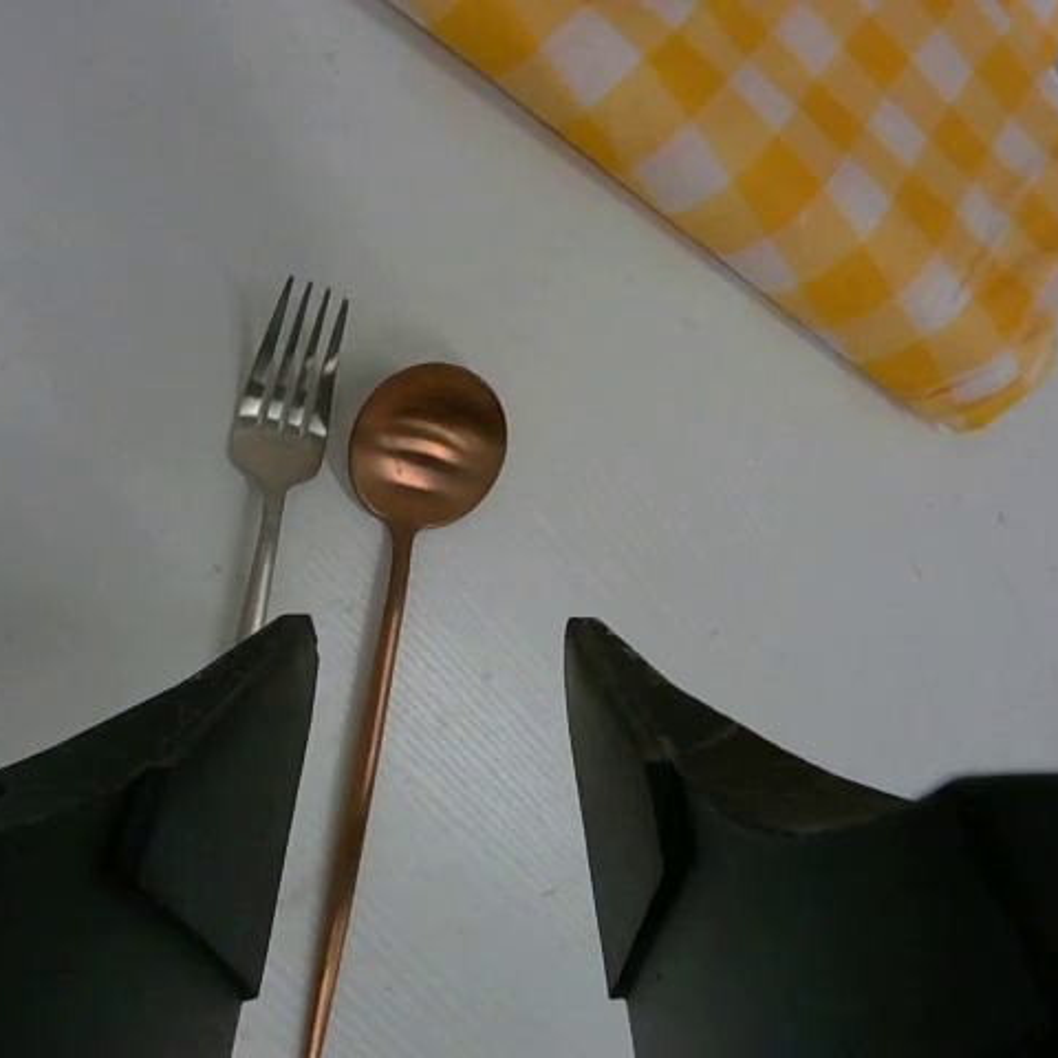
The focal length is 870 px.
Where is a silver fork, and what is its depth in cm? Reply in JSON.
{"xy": [287, 402], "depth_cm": 24.8}
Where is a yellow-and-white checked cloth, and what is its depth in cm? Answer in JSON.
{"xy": [884, 159], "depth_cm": 32.8}
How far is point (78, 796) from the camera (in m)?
0.073
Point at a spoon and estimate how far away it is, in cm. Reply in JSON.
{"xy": [428, 430], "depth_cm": 24.7}
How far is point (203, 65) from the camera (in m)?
0.250
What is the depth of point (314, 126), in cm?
26.4
